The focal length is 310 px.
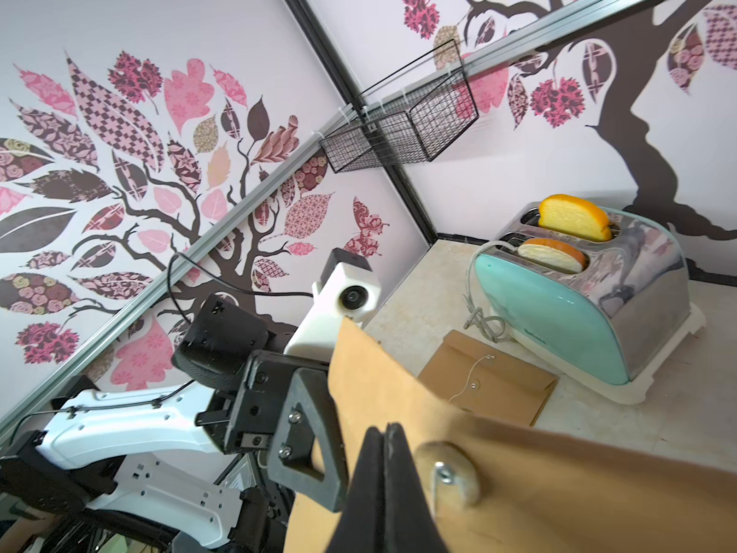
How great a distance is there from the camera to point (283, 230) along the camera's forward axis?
82.2cm

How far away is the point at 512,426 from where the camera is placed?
8.9cm

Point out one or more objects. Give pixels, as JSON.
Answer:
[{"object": "round tie disc", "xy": [448, 471]}]

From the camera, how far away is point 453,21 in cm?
52.0

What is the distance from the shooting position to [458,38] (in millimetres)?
532

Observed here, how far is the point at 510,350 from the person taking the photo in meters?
0.59

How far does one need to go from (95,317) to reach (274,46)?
0.68m

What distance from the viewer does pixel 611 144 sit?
1.573ft

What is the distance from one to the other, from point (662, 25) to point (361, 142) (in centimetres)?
58.0

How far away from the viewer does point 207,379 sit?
0.28 m

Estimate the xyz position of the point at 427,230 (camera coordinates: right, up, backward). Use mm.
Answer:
(200, 148, -1036)

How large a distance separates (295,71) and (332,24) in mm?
133

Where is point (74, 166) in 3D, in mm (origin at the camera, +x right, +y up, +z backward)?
(-554, 194, -603)

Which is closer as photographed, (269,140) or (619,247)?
(619,247)

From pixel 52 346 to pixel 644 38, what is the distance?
3.557 ft

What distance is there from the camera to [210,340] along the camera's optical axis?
26.9 cm

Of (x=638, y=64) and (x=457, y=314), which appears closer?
(x=638, y=64)

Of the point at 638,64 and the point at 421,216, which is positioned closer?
the point at 638,64
